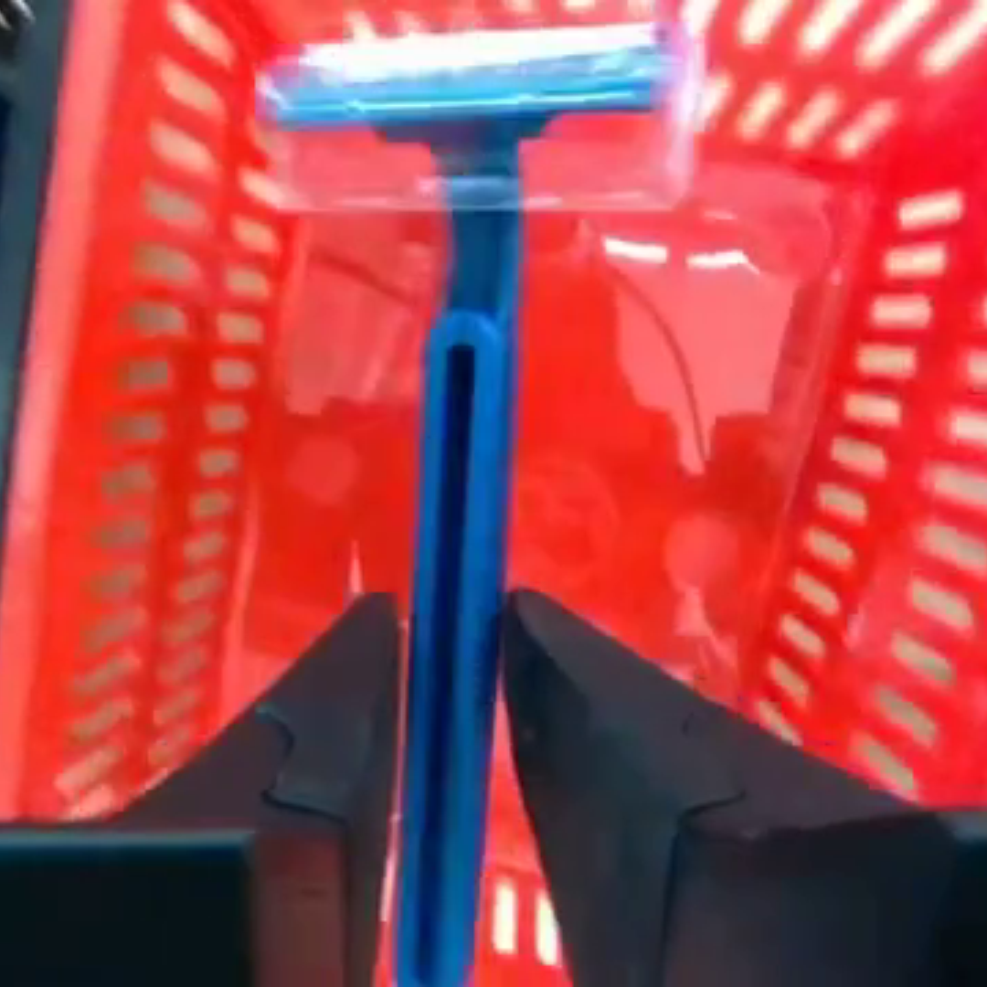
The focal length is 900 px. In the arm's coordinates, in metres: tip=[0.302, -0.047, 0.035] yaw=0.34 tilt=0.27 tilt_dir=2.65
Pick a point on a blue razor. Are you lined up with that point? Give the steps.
Blue razor: at (453, 412)
Going straight down, the gripper lands at: (469, 642)
Error right in the picture ≈ -0.002 m
Error up in the picture ≈ 0.028 m
Picture right, in the arm's axes = (cos(yaw), sin(yaw)) = (cos(0.34), sin(0.34)) = (0.943, 0.333)
Picture up, in the arm's axes = (-sin(yaw), cos(yaw)) = (-0.333, 0.943)
Move = error right × picture right + error up × picture up = -0.002 × (0.943, 0.333) + 0.028 × (-0.333, 0.943) = (-0.011, 0.026) m
Target = tip + move = (0.302, -0.047) + (-0.011, 0.026) = (0.291, -0.021) m
Distance to move = √((-0.011)² + 0.026²) = 0.028 m
Lined up (within 0.02 m)? 0.028 ≥ 0.02, so no
